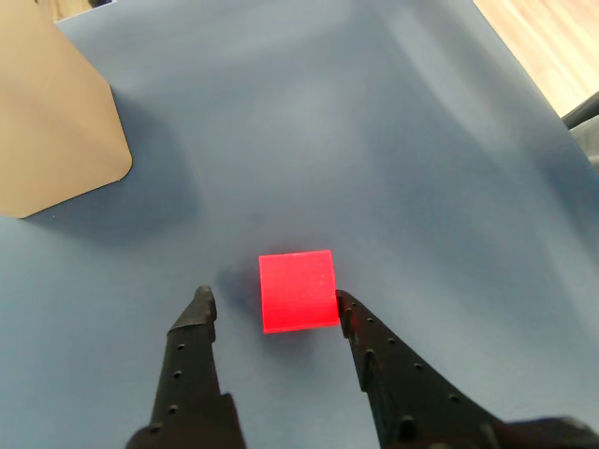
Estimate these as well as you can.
Measure the straight-line distance from the spot at pixel (x=12, y=209) to the cube at pixel (x=297, y=292). In centimeters, please.

14.2 cm

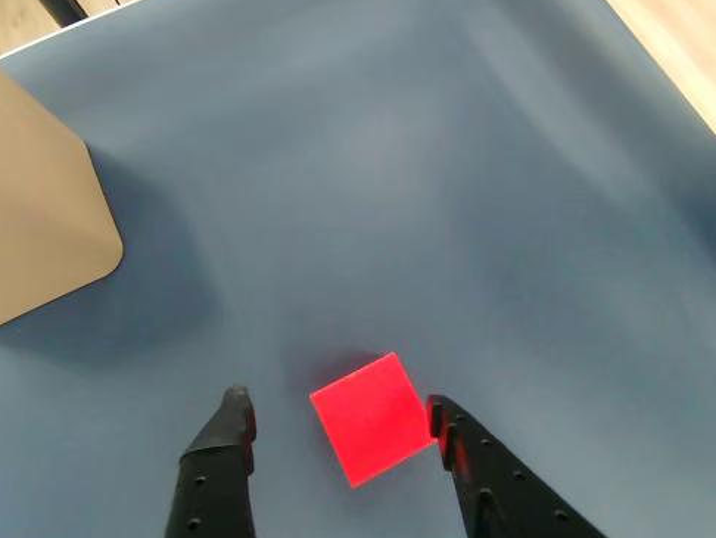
Measure the straight-line distance from the spot at pixel (x=327, y=475) to the spot at pixel (x=96, y=294). In centimeters, please.

9.7 cm

